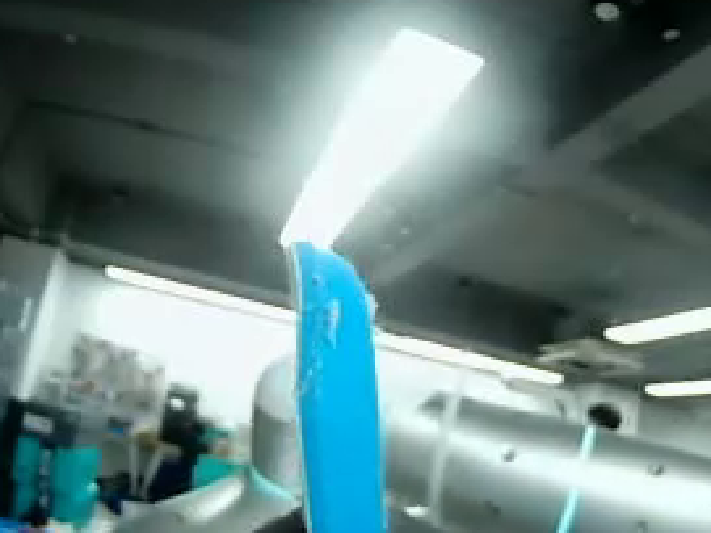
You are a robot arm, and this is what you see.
Input: the depth at the surface at (594, 203)? Reply in plain English.
Output: Measured from the camera, the surface at (594, 203) is 3.18 metres away.
Input: What's the distance to the surface at (665, 227) from the camera position? Reply in plain English.
Output: Seen from the camera, the surface at (665, 227) lies at a depth of 3.00 metres.
Input: The surface at (617, 61) is it farther from camera than the surface at (268, 158)?
Output: nope
Input: Is the distance from the camera to the surface at (158, 384) greater than the distance to the surface at (657, 319)?
Output: yep
Input: How far is the surface at (665, 227) from the surface at (268, 158)? Reply in plain English.
Output: Going straight from the surface at (665, 227) to the surface at (268, 158) covers 2.64 metres.
Input: the depth at the surface at (428, 161)? Reply in plain English.
Output: The z-distance from the camera to the surface at (428, 161) is 3.36 metres.
Input: The surface at (617, 61) is how far from the surface at (657, 319)? Reply in plain English.
Output: Measured in 3D, the distance from the surface at (657, 319) to the surface at (617, 61) is 2.25 metres.
